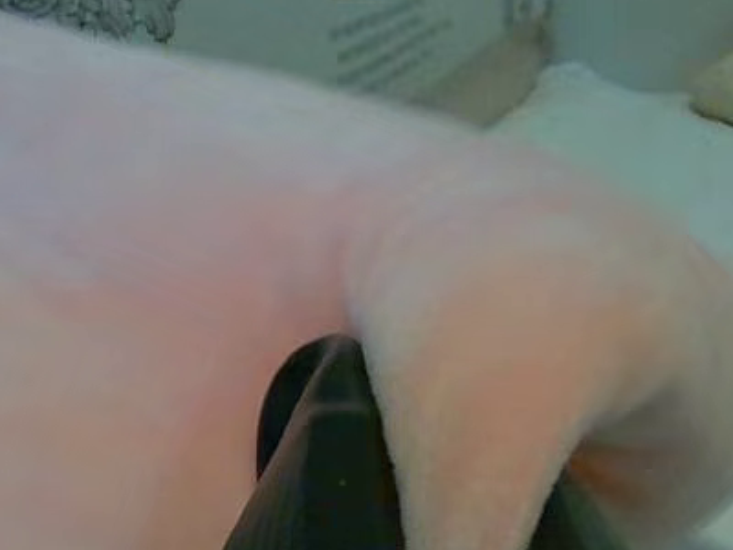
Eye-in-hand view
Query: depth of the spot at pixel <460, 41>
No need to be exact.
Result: About 90 cm.
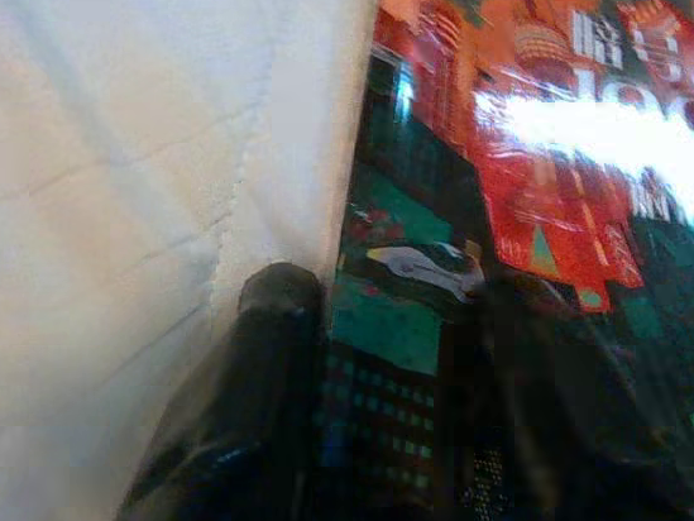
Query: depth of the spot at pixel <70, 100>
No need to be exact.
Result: About 10 cm.
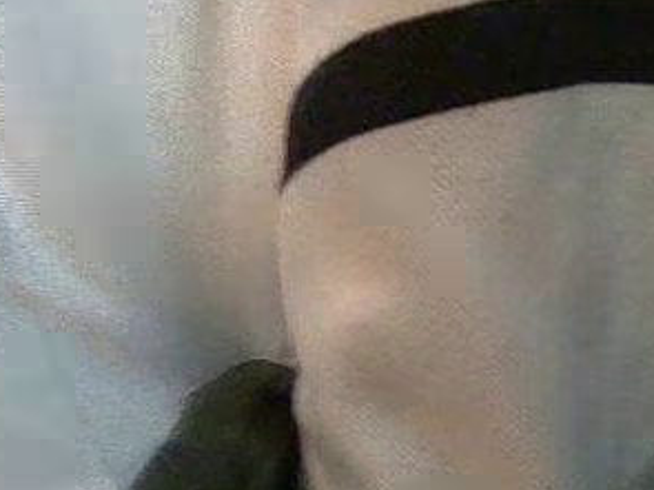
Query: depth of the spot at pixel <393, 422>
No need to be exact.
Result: About 7 cm.
